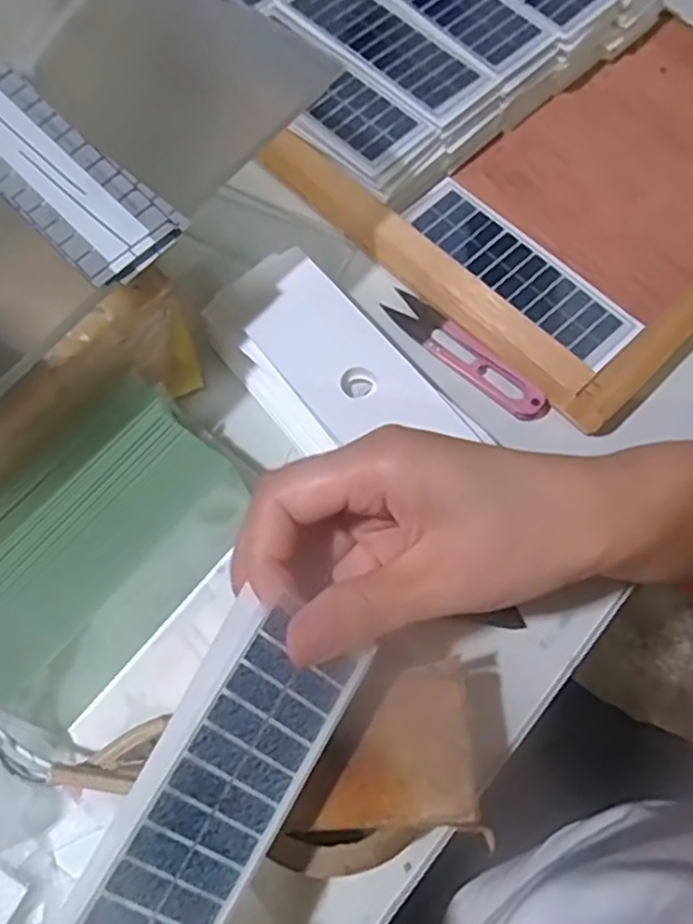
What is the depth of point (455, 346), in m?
0.36
